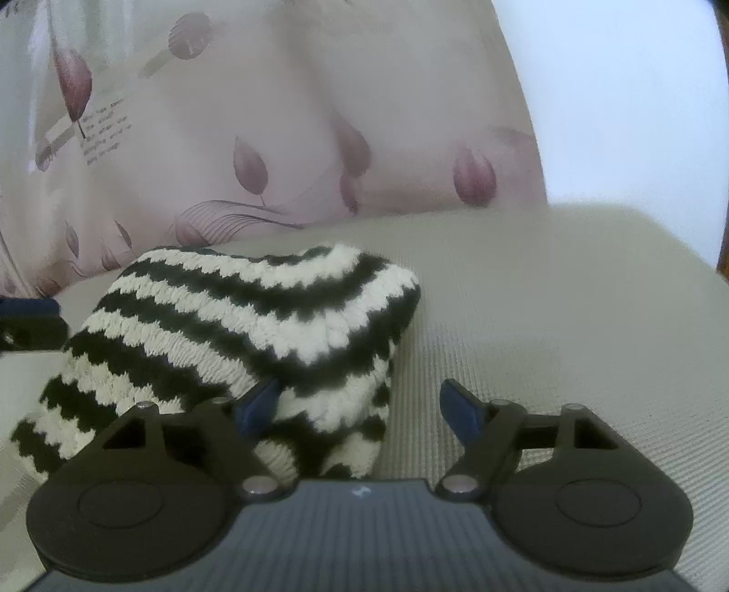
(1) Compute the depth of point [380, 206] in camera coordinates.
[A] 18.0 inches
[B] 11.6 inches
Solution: A
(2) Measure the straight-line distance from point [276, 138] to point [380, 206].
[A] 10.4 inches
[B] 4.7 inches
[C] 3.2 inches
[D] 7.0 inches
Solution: D
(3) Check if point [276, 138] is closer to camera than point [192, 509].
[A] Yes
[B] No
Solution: B
